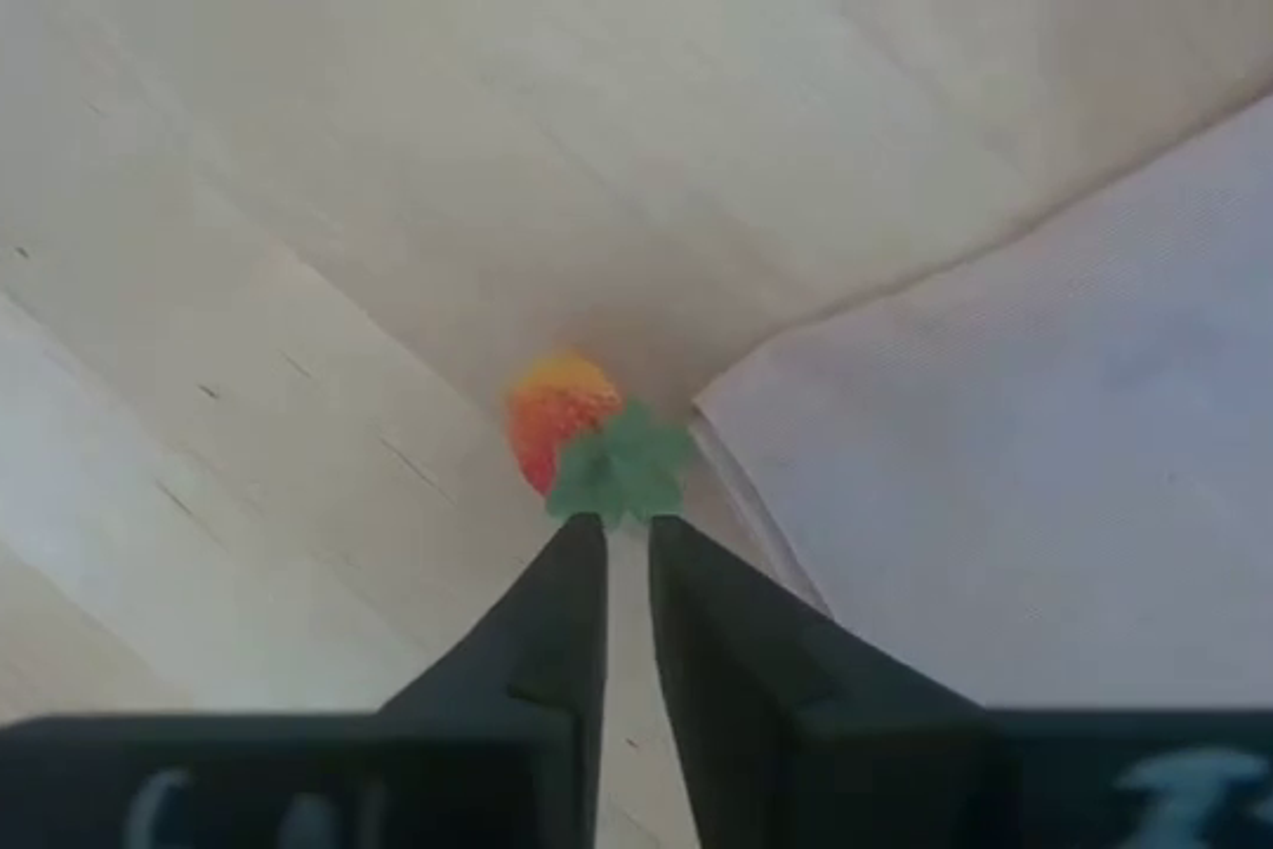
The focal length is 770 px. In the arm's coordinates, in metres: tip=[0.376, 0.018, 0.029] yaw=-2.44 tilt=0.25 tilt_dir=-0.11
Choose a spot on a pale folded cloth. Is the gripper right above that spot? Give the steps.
Pale folded cloth: at (1043, 425)
Going straight down, the gripper lands at: (660, 491)
Offset right in the picture ≈ 0.062 m
Offset up in the picture ≈ 0.017 m
Picture right, in the arm's axes = (cos(yaw), sin(yaw)) = (cos(-2.44), sin(-2.44)) = (-0.764, -0.645)
Picture up, in the arm's axes = (-sin(yaw), cos(yaw)) = (0.645, -0.764)
Move = offset right × picture right + offset up × picture up = 0.062 × (-0.764, -0.645) + 0.017 × (0.645, -0.764) = (-0.036, -0.053) m
New position = tip + move = (0.376, 0.018) + (-0.036, -0.053) = (0.340, -0.035) m
Length of the move = √((-0.036)² + (-0.053)²) = 0.064 m
Lined up (within 0.02 m)? 0.064 ≥ 0.02, so no
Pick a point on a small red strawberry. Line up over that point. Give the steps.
Small red strawberry: at (559, 418)
Going straight down, the gripper lands at: (660, 491)
Offset right in the picture ≈ -0.016 m
Offset up in the picture ≈ 0.016 m
Picture right, in the arm's axes = (cos(yaw), sin(yaw)) = (cos(-2.44), sin(-2.44)) = (-0.764, -0.645)
Picture up, in the arm's axes = (-sin(yaw), cos(yaw)) = (0.645, -0.764)
Move = offset right × picture right + offset up × picture up = -0.016 × (-0.764, -0.645) + 0.016 × (0.645, -0.764) = (0.023, -0.002) m
New position = tip + move = (0.376, 0.018) + (0.023, -0.002) = (0.399, 0.016) m
Length of the move = √(0.023² + (-0.002)²) = 0.023 m
Lined up to begin with (within 0.02 m)? 0.023 ≥ 0.02, so no
